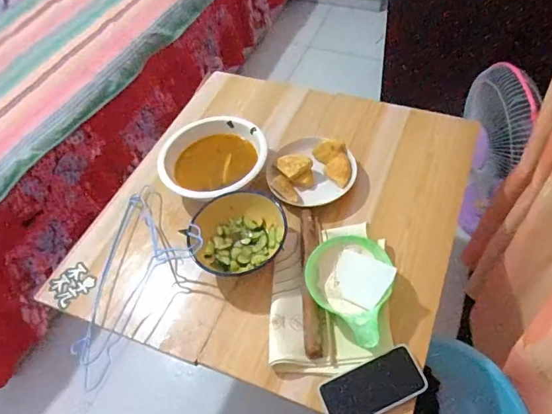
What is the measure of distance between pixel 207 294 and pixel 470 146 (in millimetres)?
641

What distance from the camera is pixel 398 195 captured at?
881 millimetres

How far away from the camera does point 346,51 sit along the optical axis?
2075mm

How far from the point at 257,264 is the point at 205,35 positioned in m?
1.18

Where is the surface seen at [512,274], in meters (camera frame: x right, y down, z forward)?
(0.483, 0.139, 0.871)

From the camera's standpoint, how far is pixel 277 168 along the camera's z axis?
914 millimetres

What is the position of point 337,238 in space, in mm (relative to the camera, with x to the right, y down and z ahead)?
(111, 56, 788)

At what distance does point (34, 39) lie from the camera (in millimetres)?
1470

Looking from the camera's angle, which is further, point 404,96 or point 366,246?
point 404,96

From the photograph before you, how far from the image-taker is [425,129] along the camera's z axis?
97.0cm

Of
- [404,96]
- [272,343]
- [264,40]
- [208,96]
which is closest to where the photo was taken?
[272,343]

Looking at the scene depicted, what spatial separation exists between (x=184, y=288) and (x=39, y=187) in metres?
0.64

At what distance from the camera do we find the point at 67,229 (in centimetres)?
132.0

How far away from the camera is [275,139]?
3.308ft

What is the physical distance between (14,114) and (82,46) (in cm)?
31.8

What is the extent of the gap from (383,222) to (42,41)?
1.25 metres

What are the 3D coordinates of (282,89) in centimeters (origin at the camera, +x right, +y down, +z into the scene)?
(1.9, -30.7, 116.2)

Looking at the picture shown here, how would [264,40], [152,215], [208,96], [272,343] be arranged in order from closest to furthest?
1. [272,343]
2. [152,215]
3. [208,96]
4. [264,40]

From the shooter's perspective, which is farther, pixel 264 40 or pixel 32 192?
pixel 264 40

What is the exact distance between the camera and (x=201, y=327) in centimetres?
78.8

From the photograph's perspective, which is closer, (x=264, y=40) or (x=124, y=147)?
(x=124, y=147)

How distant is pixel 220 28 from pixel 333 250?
1.43 m

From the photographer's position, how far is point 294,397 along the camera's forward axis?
697 millimetres
